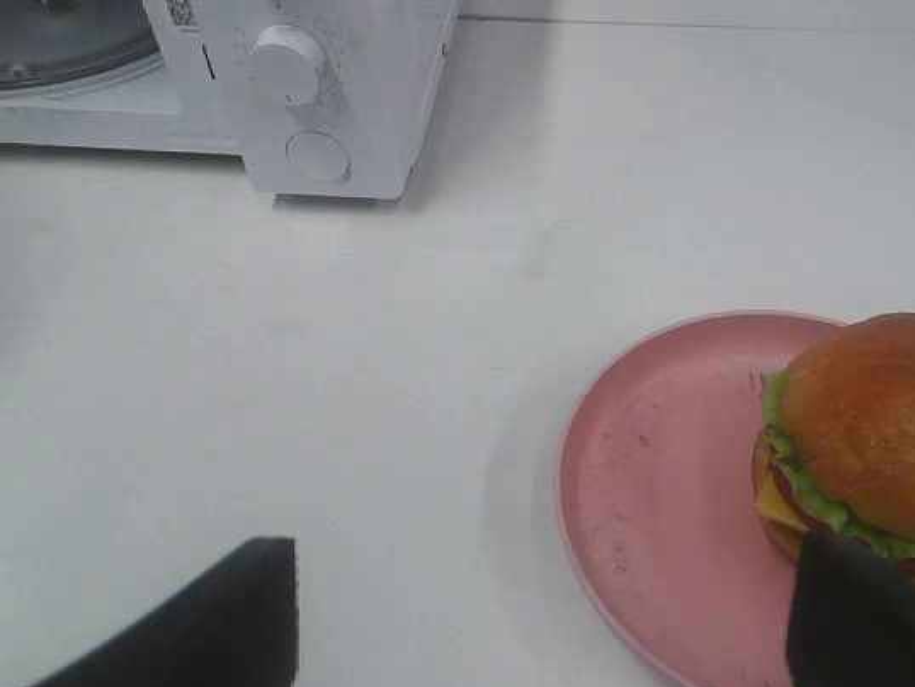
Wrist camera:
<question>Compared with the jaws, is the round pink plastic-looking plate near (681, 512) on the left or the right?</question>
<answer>right</answer>
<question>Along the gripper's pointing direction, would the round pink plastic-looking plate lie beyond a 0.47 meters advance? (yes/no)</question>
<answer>No.</answer>
